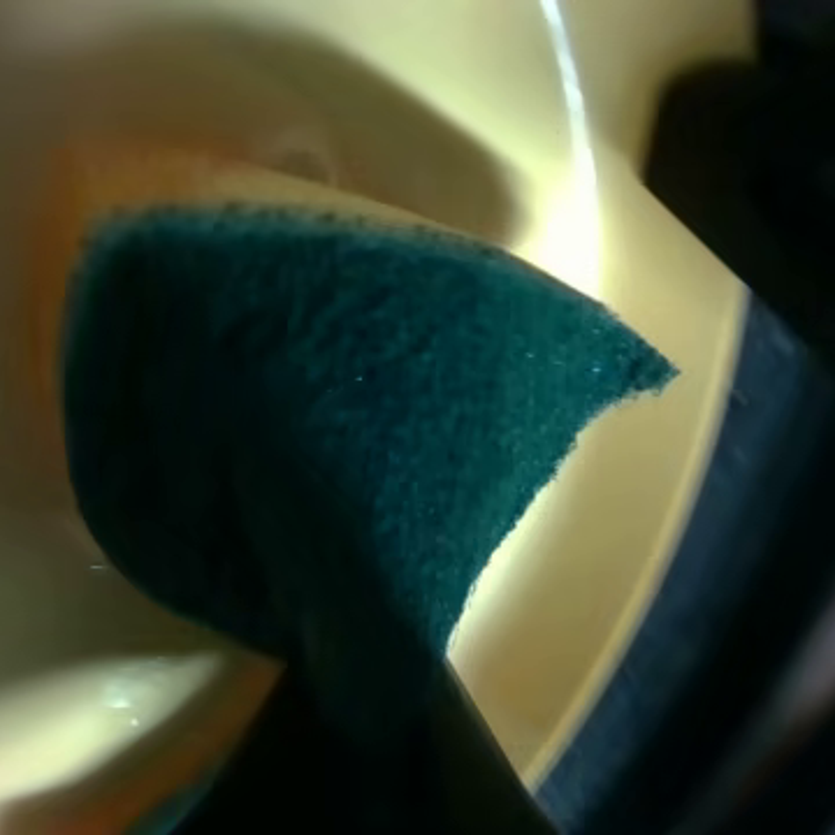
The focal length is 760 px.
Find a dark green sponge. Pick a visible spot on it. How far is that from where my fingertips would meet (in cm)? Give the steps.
Where the fingertips would meet: pixel (360, 684), depth: about 9.5 cm
Dark green sponge: pixel (339, 374), depth: about 8.6 cm
Forward = object depth - fingertip depth = 8.6 - 9.5 = -0.9 cm
Right of the fingertips: about -0.2 cm
Down from the fingertips: about -3.9 cm
Total distance = sqrt(forward^2 + right^2 + down^2) = sqrt((-0.9)^2 + (-0.2)^2 + (-3.9)^2) = 4.0 cm
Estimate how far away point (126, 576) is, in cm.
9.8
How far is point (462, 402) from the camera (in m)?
0.09
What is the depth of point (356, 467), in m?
0.09
